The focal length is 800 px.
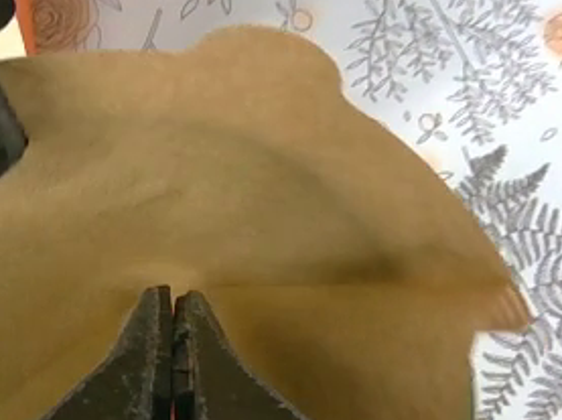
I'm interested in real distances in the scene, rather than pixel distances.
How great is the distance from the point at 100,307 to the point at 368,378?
0.160ft

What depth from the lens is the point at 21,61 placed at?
97 millimetres

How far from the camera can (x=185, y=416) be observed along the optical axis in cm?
8.7

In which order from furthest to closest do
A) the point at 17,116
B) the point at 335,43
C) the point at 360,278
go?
1. the point at 335,43
2. the point at 360,278
3. the point at 17,116

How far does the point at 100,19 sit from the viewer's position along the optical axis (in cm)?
31.0

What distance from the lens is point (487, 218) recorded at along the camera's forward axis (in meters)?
0.336

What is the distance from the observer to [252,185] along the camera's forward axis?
4.63 inches

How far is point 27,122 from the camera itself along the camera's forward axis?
0.342ft

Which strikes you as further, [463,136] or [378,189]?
[463,136]

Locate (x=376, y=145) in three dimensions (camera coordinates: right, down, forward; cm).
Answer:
(1.2, -0.9, 10.7)

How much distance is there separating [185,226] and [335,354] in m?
0.031

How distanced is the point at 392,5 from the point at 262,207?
22.0 cm

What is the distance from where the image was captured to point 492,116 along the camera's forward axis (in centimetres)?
33.0

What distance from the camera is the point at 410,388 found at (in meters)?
0.118

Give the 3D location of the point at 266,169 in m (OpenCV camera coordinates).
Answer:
(-0.002, -0.006, 0.114)

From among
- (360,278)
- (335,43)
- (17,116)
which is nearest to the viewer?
(17,116)

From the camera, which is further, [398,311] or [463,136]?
[463,136]

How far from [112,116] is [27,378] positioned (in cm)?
5.5

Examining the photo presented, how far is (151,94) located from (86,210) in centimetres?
2.8

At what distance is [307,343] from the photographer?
0.131 metres

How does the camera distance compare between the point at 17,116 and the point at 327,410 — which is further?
the point at 327,410

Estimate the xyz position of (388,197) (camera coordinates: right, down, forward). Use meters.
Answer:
(0.014, -0.002, 0.111)
